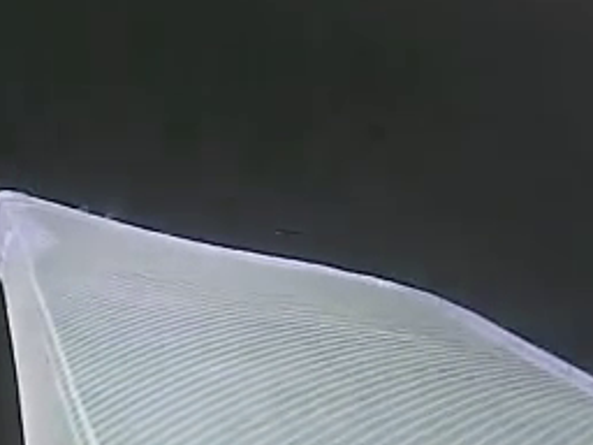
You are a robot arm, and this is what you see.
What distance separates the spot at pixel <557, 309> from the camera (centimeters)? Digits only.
36.3

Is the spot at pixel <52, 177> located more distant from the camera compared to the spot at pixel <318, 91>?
no

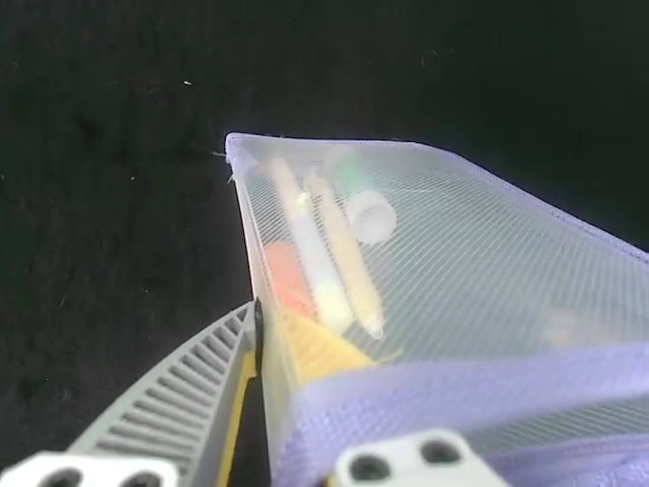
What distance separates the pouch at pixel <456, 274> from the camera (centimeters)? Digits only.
21.4

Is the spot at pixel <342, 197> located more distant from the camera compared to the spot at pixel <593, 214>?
no

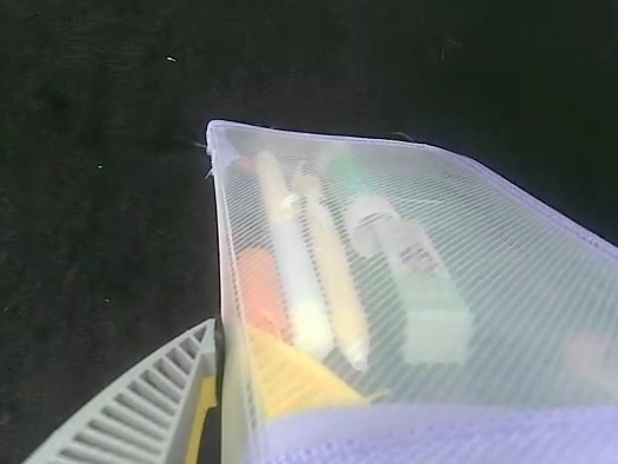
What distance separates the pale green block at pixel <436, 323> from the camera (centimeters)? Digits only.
16.6

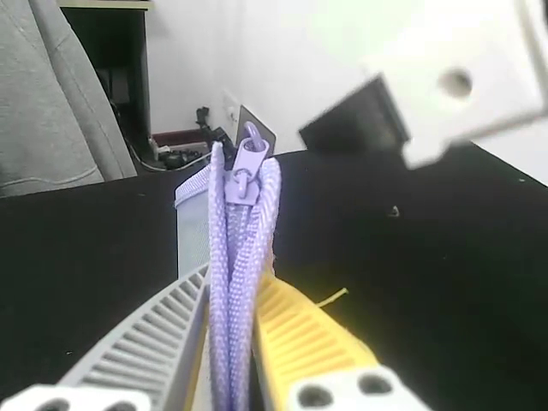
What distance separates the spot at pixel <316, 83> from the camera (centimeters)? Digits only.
102.2

